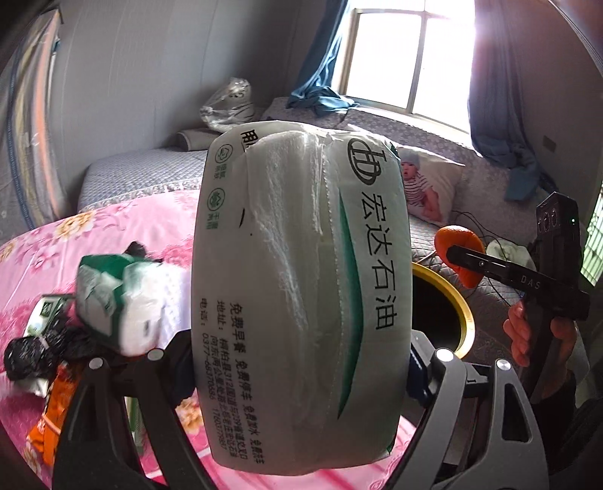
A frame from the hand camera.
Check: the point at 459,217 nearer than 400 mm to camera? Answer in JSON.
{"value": false}
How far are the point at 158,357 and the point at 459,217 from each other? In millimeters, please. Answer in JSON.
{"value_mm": 1394}
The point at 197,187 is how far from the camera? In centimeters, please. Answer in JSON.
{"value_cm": 100.2}
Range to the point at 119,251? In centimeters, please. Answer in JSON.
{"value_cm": 31.9}
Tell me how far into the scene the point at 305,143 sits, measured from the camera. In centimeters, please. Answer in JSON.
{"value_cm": 8.6}
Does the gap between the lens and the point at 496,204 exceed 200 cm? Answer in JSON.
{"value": false}
